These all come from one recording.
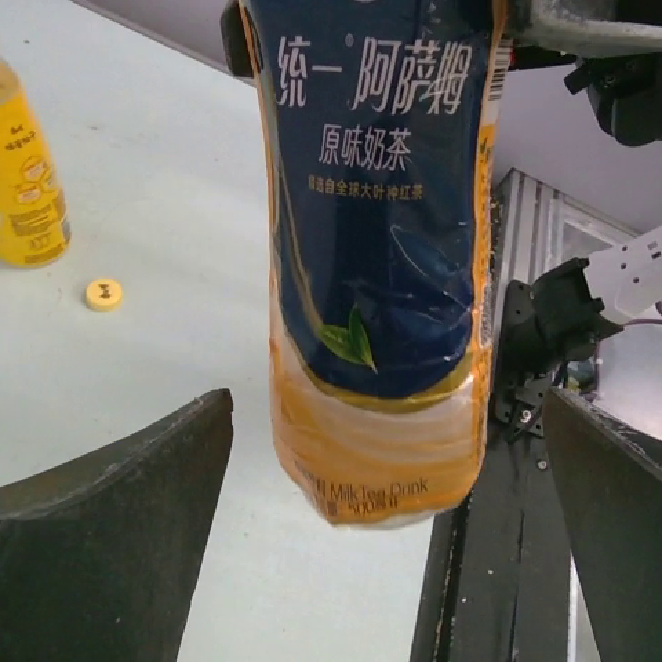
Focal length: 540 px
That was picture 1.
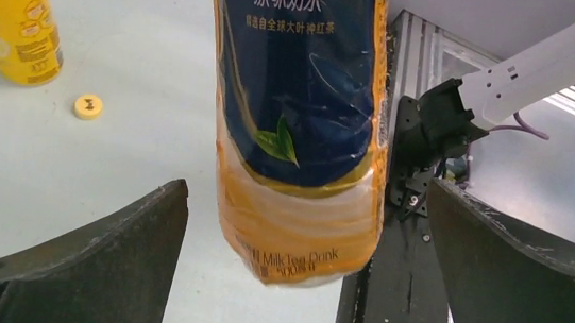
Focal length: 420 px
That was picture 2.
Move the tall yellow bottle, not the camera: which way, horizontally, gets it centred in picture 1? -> right
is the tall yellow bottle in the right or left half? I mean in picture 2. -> left
